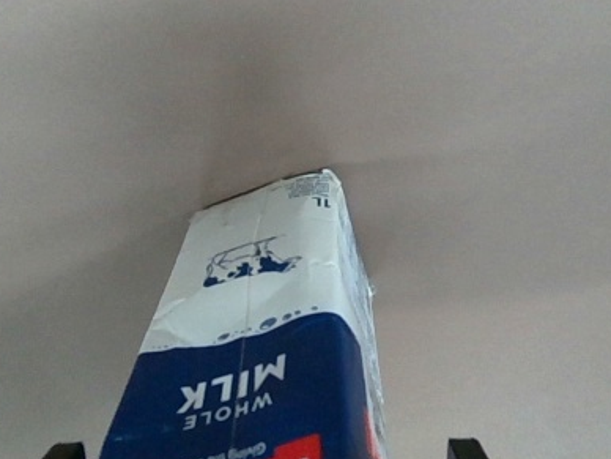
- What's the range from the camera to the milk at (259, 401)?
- The milk at (259, 401) is at a depth of 15.3 cm.
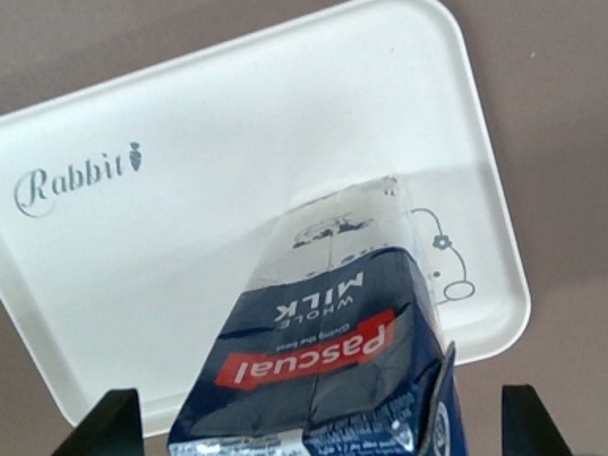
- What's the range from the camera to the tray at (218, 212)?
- The tray at (218, 212) is at a depth of 35.5 cm.
